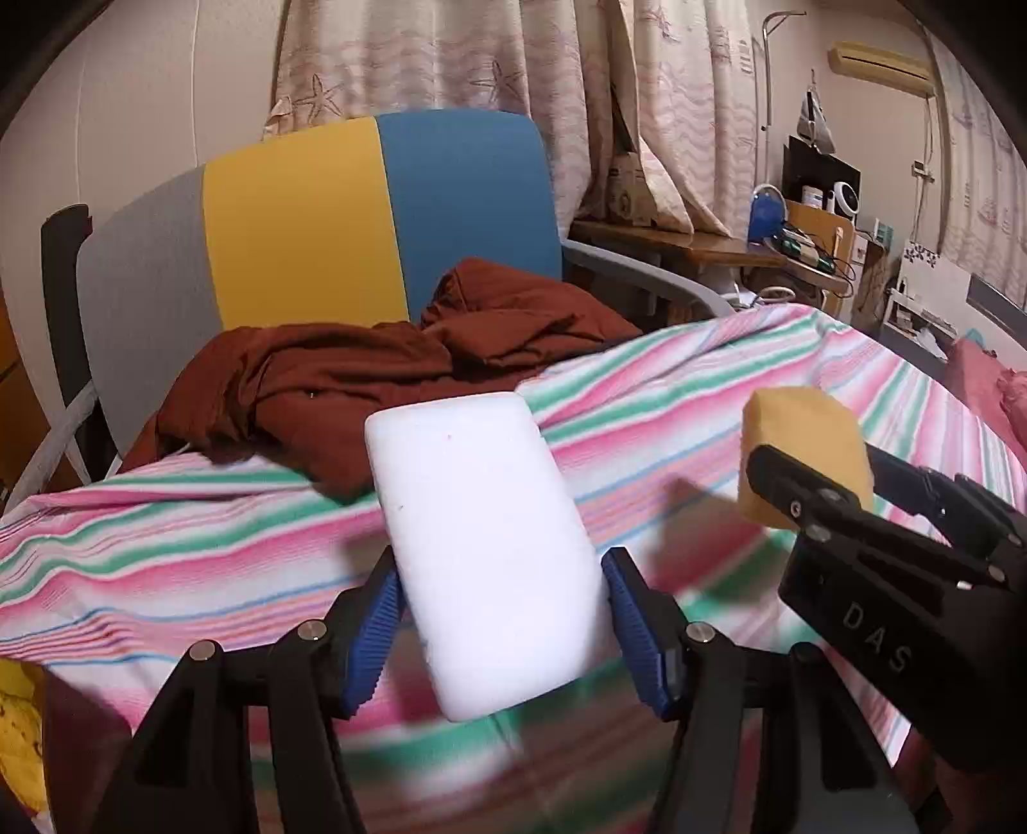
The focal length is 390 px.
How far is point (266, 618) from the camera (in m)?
0.14
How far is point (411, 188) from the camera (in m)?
0.64
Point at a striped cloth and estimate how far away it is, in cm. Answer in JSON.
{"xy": [640, 438], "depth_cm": 23.7}
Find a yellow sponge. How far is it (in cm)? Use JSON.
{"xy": [807, 424], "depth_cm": 12.9}
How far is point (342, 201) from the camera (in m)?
0.59
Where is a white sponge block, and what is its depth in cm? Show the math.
Position in the image: (497, 562)
Endpoints: (399, 573), (580, 518)
Size in pixels = √((580 - 399)² + (573 - 518)²) = 189 px
Real size ≈ 5.3 cm
Depth = focal length · real size / size in pixels = 390 · 5.3 / 189 = 10.9 cm
